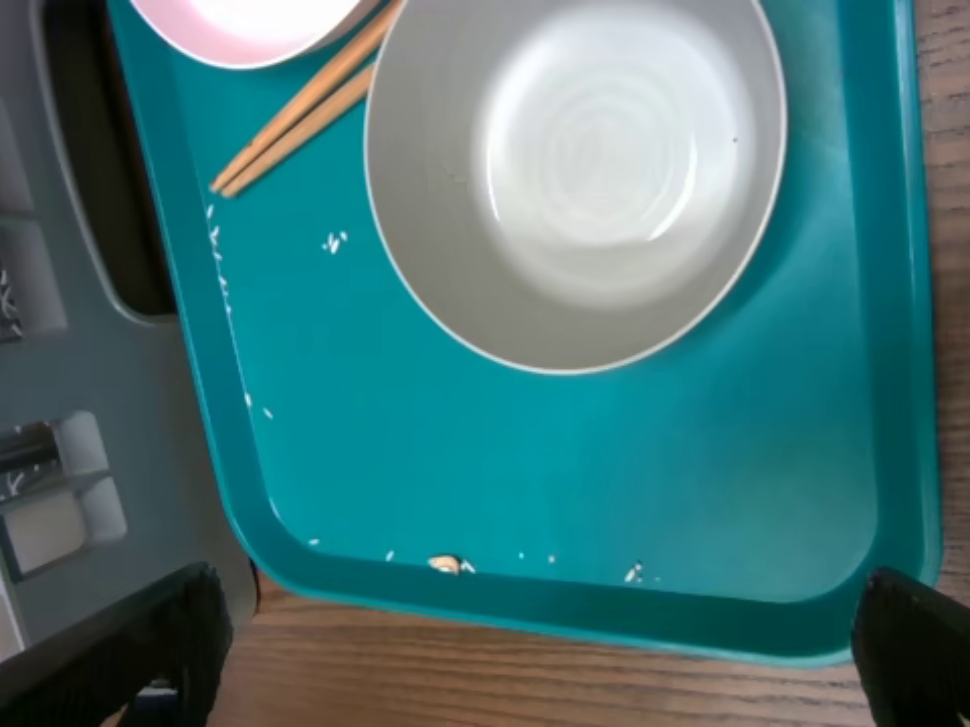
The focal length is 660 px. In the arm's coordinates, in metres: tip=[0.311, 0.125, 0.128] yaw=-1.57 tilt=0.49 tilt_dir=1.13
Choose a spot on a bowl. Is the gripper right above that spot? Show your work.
Bowl: at (576, 122)
Where the gripper would land: (718, 385)
Error right in the image ≈ -0.050 m
Error up in the image ≈ 0.083 m
Image right, in the arm's axes = (cos(yaw), sin(yaw)) = (cos(-1.57), sin(-1.57)) = (0.001, -1.000)
Image up, in the arm's axes = (-sin(yaw), cos(yaw)) = (1.000, 0.001)
Move = error right * image right + error up * image up = -0.050 * (0.001, -1.000) + 0.083 * (1.000, 0.001) = (0.083, 0.050) m
Target = tip + move = (0.311, 0.125) + (0.083, 0.050) = (0.394, 0.175) m
Distance to move = sqrt(0.083^2 + 0.050^2) = 0.097 m
Lined up (within 0.02 m)? 0.097 >= 0.02, so no
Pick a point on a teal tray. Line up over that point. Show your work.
Teal tray: at (726, 463)
Where the gripper would land: (718, 385)
Error right in the image ≈ 0.004 m
Error up in the image ≈ -0.026 m
Image right, in the arm's axes = (cos(yaw), sin(yaw)) = (cos(-1.57), sin(-1.57)) = (0.001, -1.000)
Image up, in the arm's axes = (-sin(yaw), cos(yaw)) = (1.000, 0.001)
Move = error right * image right + error up * image up = 0.004 * (0.001, -1.000) + (-0.026) * (1.000, 0.001) = (-0.026, -0.004) m
Target = tip + move = (0.311, 0.125) + (-0.026, -0.004) = (0.285, 0.121) m
Distance to move = sqrt((-0.026)^2 + (-0.004)^2) = 0.026 m
Already lined up (within 0.02 m)? 0.026 >= 0.02, so no
